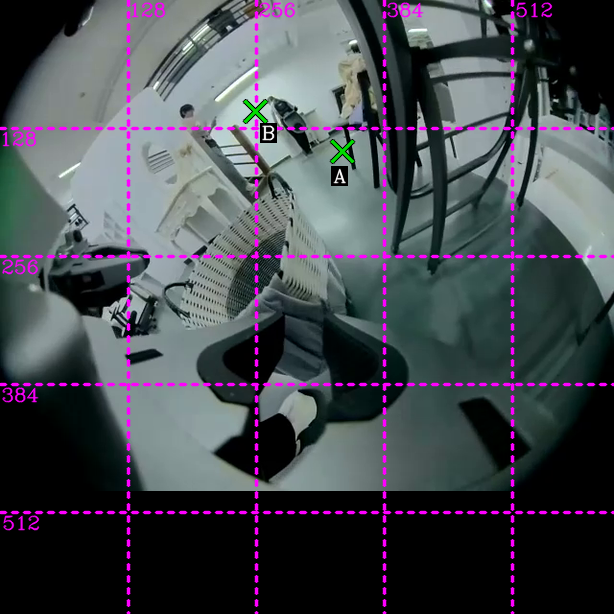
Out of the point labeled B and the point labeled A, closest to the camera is the point labeled A.
